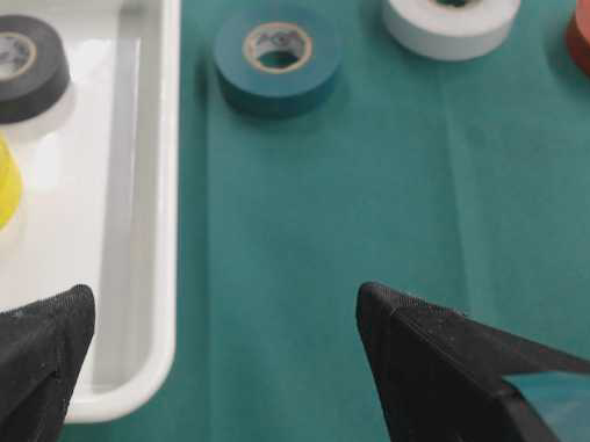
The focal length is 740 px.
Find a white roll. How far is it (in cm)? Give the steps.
Pixel: (440, 29)
Endpoints: (389, 30), (510, 30)
Size in the image = 510 - 389 = 121 px
Physical size: about 6.7 cm
Depth = focal length * physical size / size in the image = 740 * 6.7 / 121 = 41.0 cm
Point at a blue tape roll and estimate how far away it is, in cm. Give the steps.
Pixel: (283, 86)
Endpoints: (219, 75), (341, 44)
Size in the image = sqrt((341 - 219)^2 + (75 - 44)^2) = 126 px
Physical size: about 7.0 cm
Depth = focal length * physical size / size in the image = 740 * 7.0 / 126 = 41.1 cm
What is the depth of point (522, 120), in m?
0.40
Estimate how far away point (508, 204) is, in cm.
37.5
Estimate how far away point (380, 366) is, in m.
0.15
